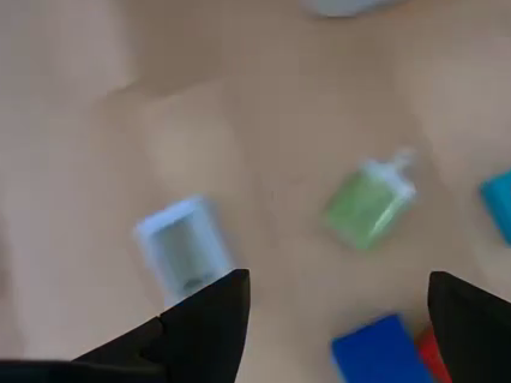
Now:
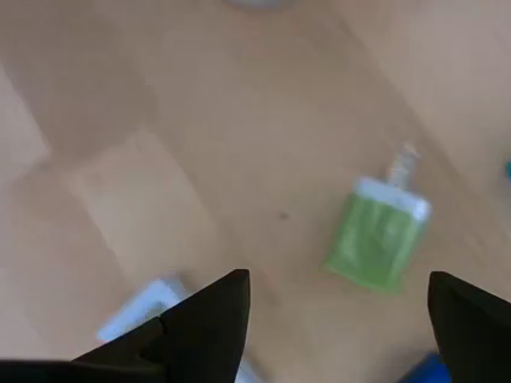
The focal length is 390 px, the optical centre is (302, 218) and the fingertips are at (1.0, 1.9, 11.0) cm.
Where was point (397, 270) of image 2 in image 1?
[376, 235]
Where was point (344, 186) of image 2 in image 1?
[353, 166]
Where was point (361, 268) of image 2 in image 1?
[350, 229]
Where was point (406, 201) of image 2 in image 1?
[396, 181]
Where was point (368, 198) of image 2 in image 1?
[369, 172]
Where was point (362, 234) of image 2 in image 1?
[358, 199]
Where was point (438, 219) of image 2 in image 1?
[418, 209]
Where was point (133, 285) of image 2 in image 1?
[166, 201]
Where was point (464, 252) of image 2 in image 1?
[432, 240]
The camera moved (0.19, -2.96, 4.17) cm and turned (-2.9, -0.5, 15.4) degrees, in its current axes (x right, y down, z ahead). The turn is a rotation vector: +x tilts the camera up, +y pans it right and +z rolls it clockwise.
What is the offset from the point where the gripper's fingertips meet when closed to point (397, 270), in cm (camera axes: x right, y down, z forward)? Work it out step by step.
Same point in image 1: (376, 235)
Lens distortion: small
Corrected for the turn = (376, 235) rotated by (2.9, 0.5, -15.4) degrees = (379, 195)
Disparity in y = 195 - 270 = -75 px
Pixels from centre = 195 - 218 = -23 px
Depth = (focal length · move down - pixels from centre · move ahead) / disparity = (390 · (-2.96) - (-23) · 4.17) / (-75) = (-1154.4 - (-95.91)) / (-75) = -1058.49 / (-75) = 14.1 cm
Right of the camera = (x - centre x) · depth / focal length = (397 - 302) · 14.1 / 390 = 3.4 cm
Down from the camera = (y - centre y) · depth / focal length = (270 - 218) · 14.1 / 390 = 1.9 cm
From the fingertips = (right, down, depth) - fingertips = (3.4, 1.9, 14.1) - (1.0, 1.9, 11.0) = (2.4, 0.0, 3.1) cm
Would closing now pinch that exact spot? no
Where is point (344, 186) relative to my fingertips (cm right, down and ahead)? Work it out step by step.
Same point in image 1: (353, 166)
Lens distortion: small
Corrected for the turn = (353, 166) rotated by (2.9, 0.5, -15.4) degrees = (338, 134)
Disparity in y = 134 - 186 = -52 px
Pixels from centre = 134 - 218 = -84 px
Depth = (focal length · move down - pixels from centre · move ahead) / disparity = (390 · (-2.96) - (-84) · 4.17) / (-52) = (-1154.4 - (-350.28)) / (-52) = -804.12 / (-52) = 15.5 cm
Right of the camera = (x - centre x) · depth / focal length = (344 - 302) · 15.5 / 390 = 1.7 cm
Down from the camera = (y - centre y) · depth / focal length = (186 - 218) · 15.5 / 390 = -1.3 cm
From the fingertips = (right, down, depth) - fingertips = (1.7, -1.3, 15.5) - (1.0, 1.9, 11.0) = (0.7, -3.2, 4.5) cm
Would closing now pinch that exact spot? no
